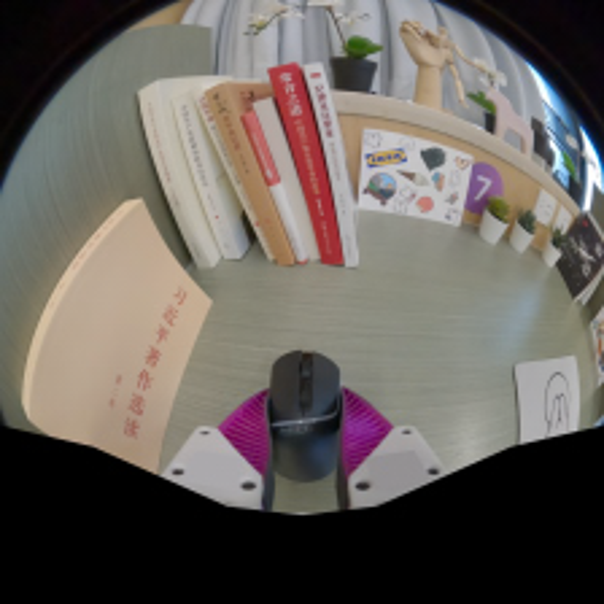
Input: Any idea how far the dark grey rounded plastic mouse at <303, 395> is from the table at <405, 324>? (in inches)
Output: 6.2 in
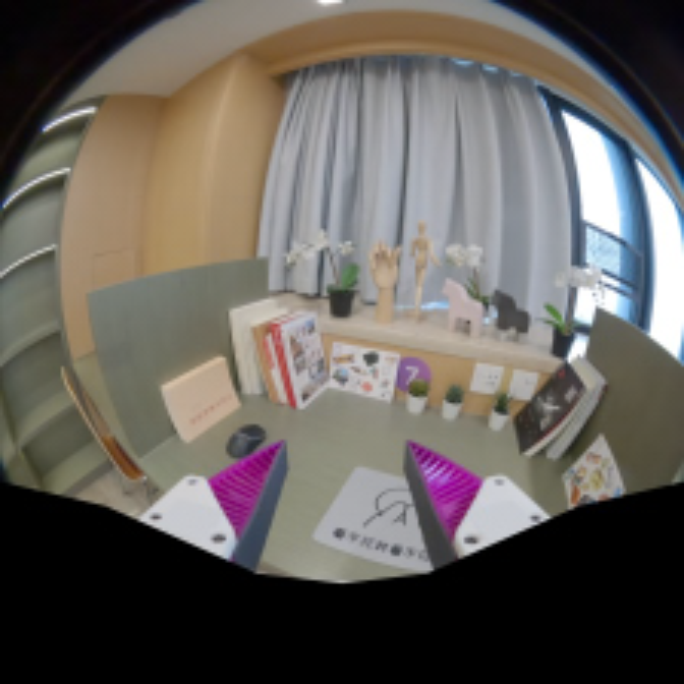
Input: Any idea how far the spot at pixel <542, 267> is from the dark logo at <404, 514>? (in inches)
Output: 38.4 in
